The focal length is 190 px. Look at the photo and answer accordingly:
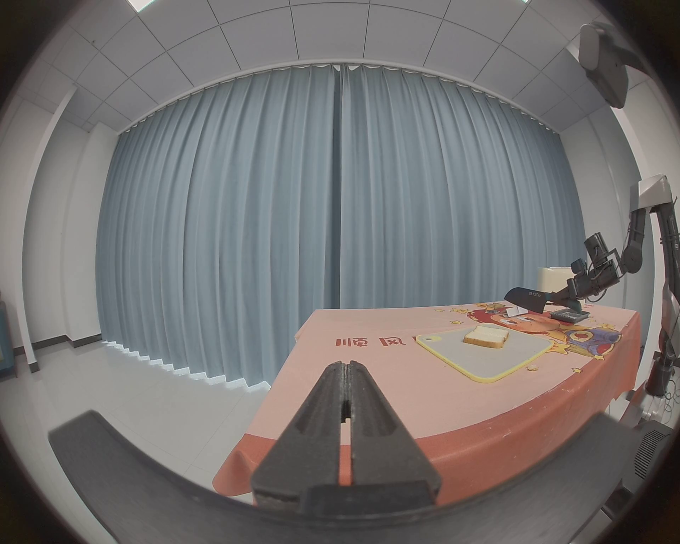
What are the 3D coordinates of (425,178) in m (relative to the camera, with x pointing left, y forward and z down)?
(-0.621, 1.167, -0.663)

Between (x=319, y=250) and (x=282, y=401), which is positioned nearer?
(x=282, y=401)

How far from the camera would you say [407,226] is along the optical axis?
1.18m

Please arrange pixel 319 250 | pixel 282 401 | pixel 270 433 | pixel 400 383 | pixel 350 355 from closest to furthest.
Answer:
pixel 270 433, pixel 282 401, pixel 400 383, pixel 350 355, pixel 319 250

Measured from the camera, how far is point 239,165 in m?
1.18

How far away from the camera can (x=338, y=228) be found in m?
1.16

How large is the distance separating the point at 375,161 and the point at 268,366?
164.2 cm

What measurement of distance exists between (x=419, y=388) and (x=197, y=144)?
2058 millimetres

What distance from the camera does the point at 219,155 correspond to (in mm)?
1172

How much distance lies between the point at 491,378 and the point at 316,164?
4.454 feet

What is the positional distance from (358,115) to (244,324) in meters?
1.78

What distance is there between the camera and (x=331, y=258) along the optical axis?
1168mm

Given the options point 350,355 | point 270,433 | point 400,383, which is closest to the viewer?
point 270,433

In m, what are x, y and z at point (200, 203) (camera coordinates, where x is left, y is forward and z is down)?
(1.060, 1.165, -0.517)

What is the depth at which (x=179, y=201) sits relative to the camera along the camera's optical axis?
45.86 inches

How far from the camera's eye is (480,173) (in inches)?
46.15

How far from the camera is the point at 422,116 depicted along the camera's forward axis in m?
1.19

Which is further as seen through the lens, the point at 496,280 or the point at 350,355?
the point at 496,280

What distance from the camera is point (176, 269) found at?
3.845 ft

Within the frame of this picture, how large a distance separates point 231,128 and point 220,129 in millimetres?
121

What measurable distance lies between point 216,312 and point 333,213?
109.1 centimetres

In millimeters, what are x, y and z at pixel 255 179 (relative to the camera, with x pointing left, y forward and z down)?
(598, 1173, -655)

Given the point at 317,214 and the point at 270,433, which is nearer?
the point at 270,433
